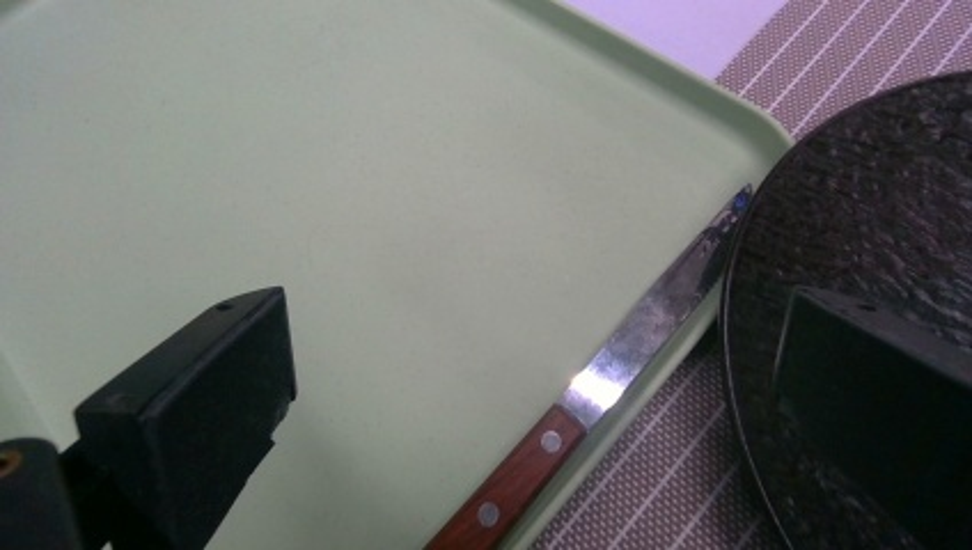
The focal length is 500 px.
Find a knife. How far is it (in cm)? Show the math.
Position in the image: (484, 521)
Opposite edges: (587, 366), (620, 395)
Span in pixels = √((620 - 587)² + (395 - 366)²) = 44 px
True span ≈ 1.3 cm
Distance from the camera = focal length · true span / span in pixels = 500 · 1.3 / 44 = 14.8 cm
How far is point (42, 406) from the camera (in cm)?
18.1
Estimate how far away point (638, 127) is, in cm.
19.8
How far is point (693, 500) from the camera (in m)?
0.148
